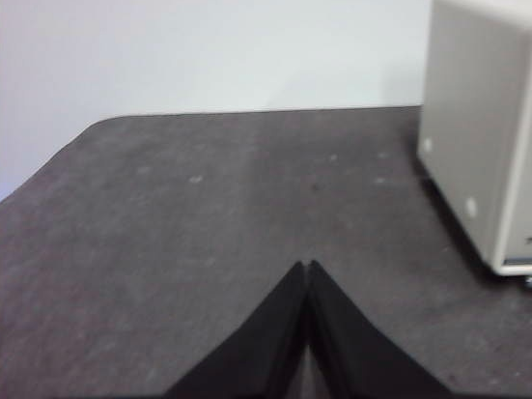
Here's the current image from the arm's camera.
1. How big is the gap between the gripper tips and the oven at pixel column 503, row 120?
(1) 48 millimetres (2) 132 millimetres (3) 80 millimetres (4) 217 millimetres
4
